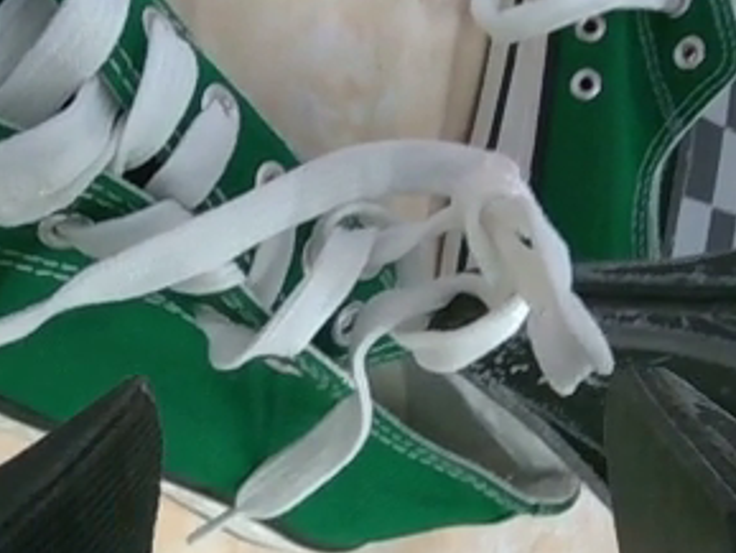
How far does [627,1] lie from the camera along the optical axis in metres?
0.324

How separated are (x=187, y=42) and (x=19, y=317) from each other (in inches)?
2.15

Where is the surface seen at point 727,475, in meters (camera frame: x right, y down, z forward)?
(0.036, 0.020, 0.108)

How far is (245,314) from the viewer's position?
0.668 feet

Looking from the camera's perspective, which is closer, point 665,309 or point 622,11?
point 665,309

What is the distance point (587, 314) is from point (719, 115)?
0.324 m

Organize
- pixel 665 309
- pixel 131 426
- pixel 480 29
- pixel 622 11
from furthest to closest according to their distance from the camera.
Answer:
pixel 480 29 → pixel 622 11 → pixel 665 309 → pixel 131 426

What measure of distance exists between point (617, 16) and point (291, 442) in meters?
0.177

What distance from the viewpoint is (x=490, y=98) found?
353 millimetres

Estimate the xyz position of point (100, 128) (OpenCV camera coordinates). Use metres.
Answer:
(-0.042, -0.023, 0.173)

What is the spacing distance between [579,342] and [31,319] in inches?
3.61

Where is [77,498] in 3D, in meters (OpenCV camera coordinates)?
(-0.026, 0.020, 0.101)

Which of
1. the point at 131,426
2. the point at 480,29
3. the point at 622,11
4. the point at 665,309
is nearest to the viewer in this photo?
the point at 131,426

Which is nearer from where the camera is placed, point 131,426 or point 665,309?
point 131,426

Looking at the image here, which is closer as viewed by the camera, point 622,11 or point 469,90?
point 622,11

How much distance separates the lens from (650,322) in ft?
0.632

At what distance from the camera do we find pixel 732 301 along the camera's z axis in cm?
19.7

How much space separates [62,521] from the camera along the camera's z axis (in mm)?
96

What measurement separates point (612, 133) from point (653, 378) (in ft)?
0.627

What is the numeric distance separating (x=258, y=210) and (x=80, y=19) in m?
0.042

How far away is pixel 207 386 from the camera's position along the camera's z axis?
0.729 ft

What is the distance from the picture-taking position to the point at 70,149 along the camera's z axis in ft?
0.555

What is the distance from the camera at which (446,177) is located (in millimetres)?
187
